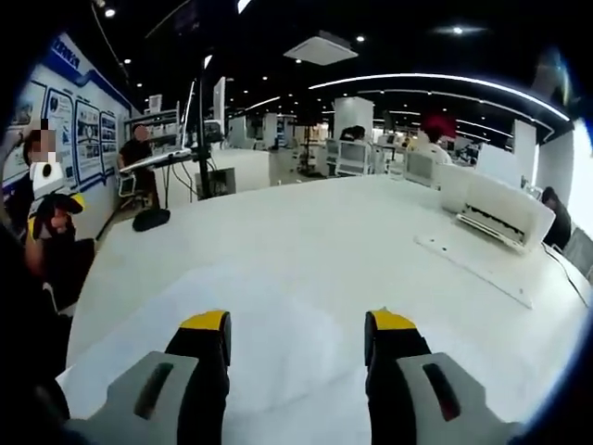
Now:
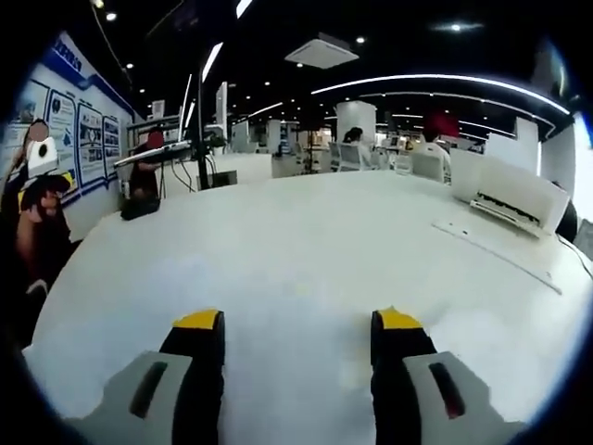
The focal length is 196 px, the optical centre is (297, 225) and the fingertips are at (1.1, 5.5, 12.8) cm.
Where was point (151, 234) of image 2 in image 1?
[162, 245]
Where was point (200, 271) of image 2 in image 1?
[208, 281]
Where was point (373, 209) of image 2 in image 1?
[365, 223]
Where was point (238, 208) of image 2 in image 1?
[241, 218]
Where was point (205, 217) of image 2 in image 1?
[211, 228]
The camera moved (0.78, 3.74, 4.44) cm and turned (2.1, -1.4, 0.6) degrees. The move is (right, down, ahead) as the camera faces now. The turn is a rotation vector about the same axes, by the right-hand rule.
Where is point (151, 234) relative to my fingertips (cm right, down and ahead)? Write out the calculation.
In image 1: (162, 245)
Lens distortion: too large to triangulate
Depth by eye ≈ 23.3 cm
Right of the camera ≈ -21.8 cm
Down from the camera ≈ 1.3 cm
Offset = (right, down, depth) − fingertips = (-21.8, 1.3, 23.3) − (1.1, 5.5, 12.8) = (-22.9, -4.2, 10.5) cm
Is that point where the fingertips would close? no
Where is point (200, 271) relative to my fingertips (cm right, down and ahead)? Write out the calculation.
In image 1: (208, 281)
Lens distortion: too large to triangulate
Depth by eye ≈ 16.5 cm
Right of the camera ≈ -9.1 cm
Down from the camera ≈ 4.3 cm
Offset = (right, down, depth) − fingertips = (-9.1, 4.3, 16.5) − (1.1, 5.5, 12.8) = (-10.2, -1.2, 3.7) cm
Is that point where the fingertips would close? no
